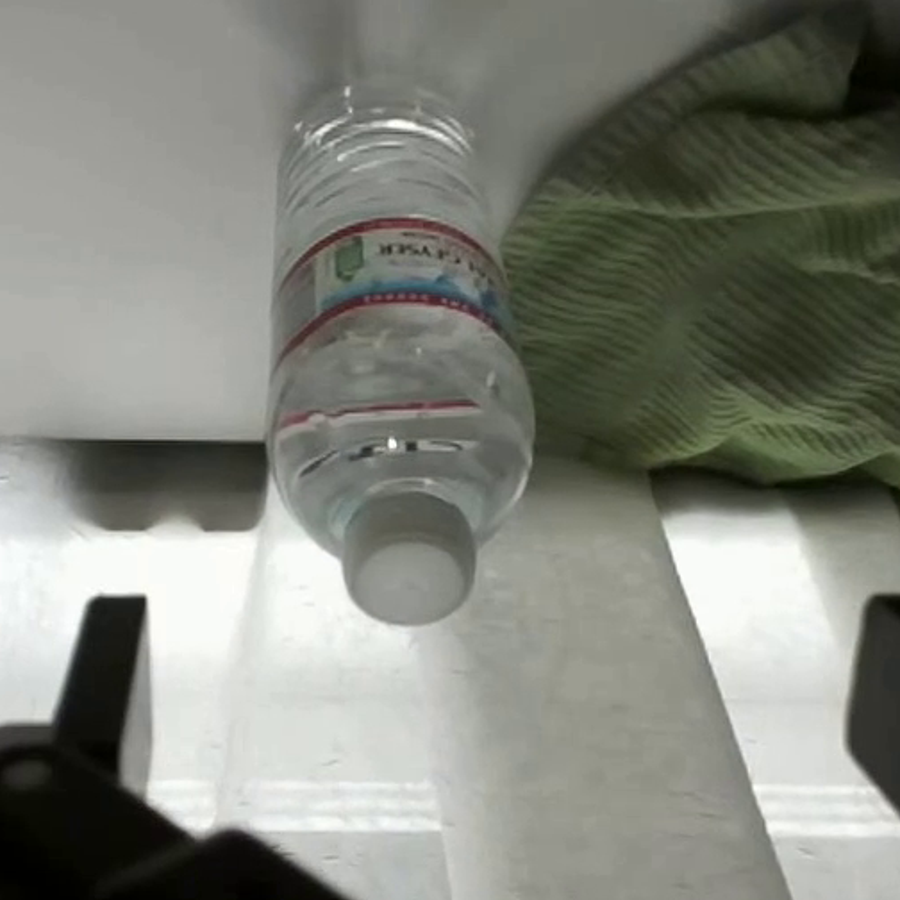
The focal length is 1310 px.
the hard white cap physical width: 2.6 cm
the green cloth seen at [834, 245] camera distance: 39.7 cm
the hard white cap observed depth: 26.4 cm
